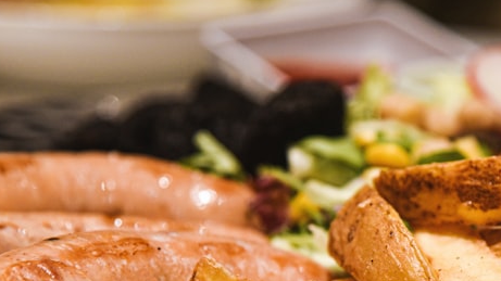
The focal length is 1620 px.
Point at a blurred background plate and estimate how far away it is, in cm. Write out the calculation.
Pixel: (327, 43)
Endpoints: (212, 54), (473, 41)
Apparent size = √((473 - 212)² + (54 - 41)²) = 261 px
True size ≈ 10.8 cm
Depth = focal length · true size / apparent size = 1620 · 10.8 / 261 = 67.0 cm
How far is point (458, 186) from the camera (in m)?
0.392
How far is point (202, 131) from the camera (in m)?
0.523
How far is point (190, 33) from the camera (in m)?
0.678
